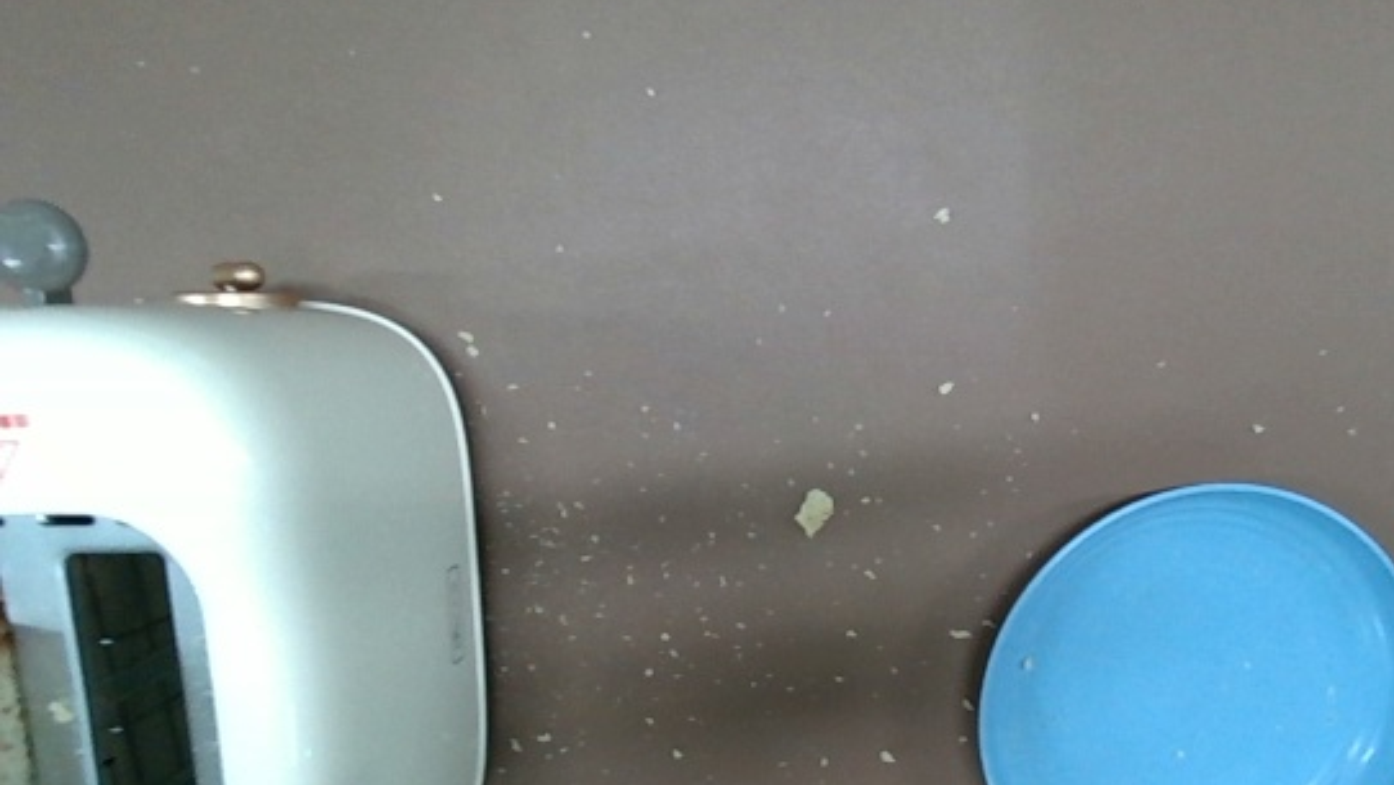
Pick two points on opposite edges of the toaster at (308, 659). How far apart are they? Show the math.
True size ≈ 15.5 cm
Edges: (24, 679), (481, 647)
Size in pixels = √((481 - 24)² + (679 - 647)²) = 458 px
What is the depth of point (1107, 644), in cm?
43.7
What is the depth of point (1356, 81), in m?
0.40
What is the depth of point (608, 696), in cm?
43.2
